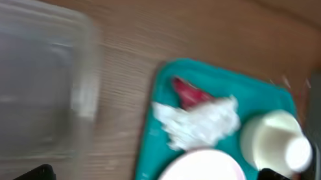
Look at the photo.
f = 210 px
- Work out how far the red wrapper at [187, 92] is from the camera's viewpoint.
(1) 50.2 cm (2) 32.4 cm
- 2
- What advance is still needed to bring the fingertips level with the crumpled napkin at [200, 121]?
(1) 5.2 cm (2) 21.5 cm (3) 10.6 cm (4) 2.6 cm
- 2
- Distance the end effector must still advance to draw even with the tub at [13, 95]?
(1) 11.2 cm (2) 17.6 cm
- 2
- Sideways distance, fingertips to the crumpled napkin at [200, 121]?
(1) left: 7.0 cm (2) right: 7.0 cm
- 2
